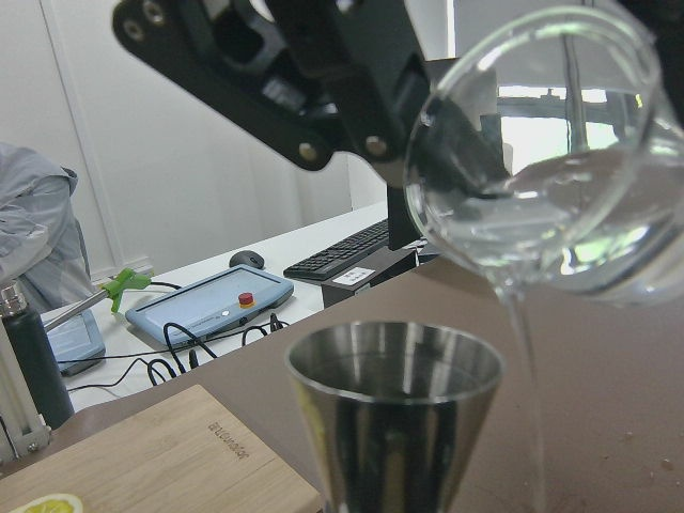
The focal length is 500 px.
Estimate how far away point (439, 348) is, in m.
0.119
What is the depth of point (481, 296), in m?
0.758
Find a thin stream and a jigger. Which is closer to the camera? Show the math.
Thin stream: pixel (523, 362), depth ≈ 58.6 cm
Jigger: pixel (394, 413), depth ≈ 8.8 cm
Comparison: 8.8 < 58.6
Closer to the camera: jigger
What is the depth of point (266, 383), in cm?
59.9
